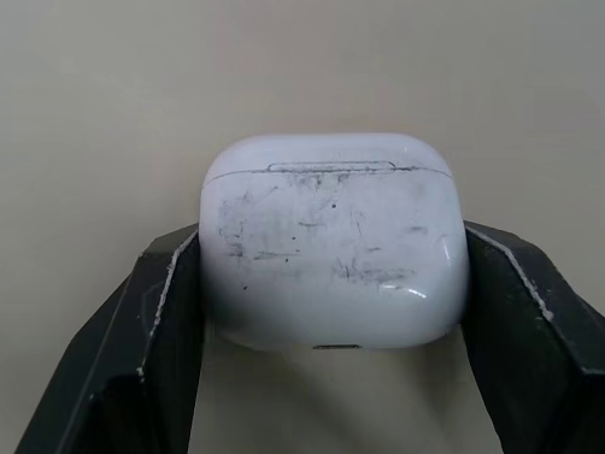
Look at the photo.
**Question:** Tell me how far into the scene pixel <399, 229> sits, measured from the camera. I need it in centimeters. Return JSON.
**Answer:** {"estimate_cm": 8.2}

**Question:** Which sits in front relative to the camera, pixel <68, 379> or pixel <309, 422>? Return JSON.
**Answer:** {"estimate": "pixel <68, 379>"}

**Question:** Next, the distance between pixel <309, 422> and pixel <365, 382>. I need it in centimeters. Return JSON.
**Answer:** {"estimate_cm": 1.3}

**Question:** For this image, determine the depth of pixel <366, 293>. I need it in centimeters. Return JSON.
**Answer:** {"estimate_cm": 7.9}

